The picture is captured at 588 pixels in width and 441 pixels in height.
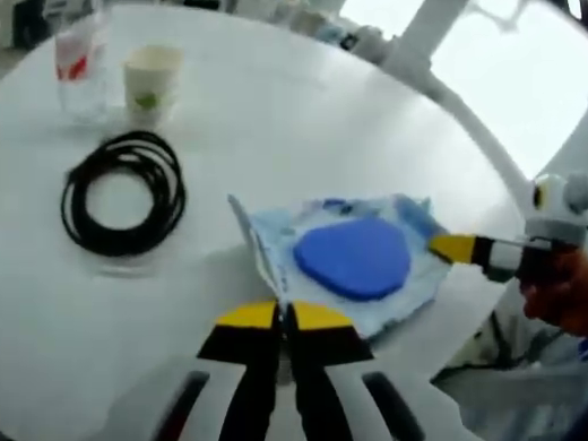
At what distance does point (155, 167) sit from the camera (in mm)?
179

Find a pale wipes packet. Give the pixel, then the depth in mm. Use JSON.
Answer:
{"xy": [352, 257], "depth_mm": 175}

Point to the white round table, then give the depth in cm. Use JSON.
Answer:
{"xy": [307, 106], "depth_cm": 37.7}

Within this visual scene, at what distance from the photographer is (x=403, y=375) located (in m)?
0.057

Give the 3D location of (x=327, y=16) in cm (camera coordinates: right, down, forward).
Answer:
(46.7, -253.8, 219.3)

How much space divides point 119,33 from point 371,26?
2753 millimetres

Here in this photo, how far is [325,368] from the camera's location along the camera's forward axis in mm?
68

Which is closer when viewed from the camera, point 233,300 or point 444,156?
point 233,300

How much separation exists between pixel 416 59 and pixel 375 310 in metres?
1.702

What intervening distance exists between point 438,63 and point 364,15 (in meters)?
1.780

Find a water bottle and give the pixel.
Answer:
[81, 55]

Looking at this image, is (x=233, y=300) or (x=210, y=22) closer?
(x=233, y=300)

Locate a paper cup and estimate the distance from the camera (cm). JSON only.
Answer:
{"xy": [152, 78], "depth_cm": 15.7}

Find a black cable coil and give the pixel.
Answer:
(126, 191)

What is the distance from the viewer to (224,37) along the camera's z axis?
457 millimetres

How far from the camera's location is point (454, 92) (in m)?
1.788

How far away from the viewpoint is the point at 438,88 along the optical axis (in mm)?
1922

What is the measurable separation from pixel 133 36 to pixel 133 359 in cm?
58.3

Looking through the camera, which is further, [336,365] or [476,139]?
[476,139]

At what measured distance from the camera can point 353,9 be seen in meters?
2.800

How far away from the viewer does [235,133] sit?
26.3 cm

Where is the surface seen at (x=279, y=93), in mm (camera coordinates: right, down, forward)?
(-22, -216, 369)
